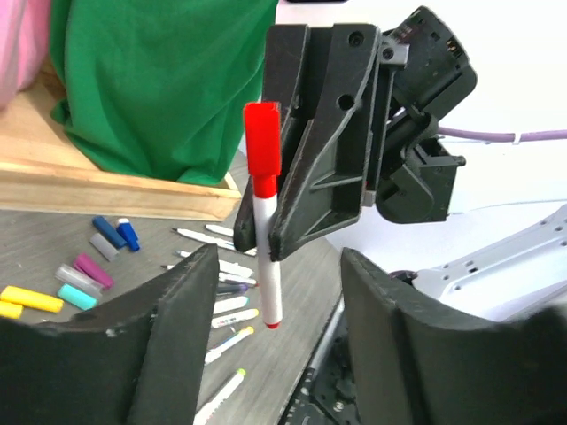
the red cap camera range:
11.8 cm
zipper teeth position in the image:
not found
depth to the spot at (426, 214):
28.2 cm
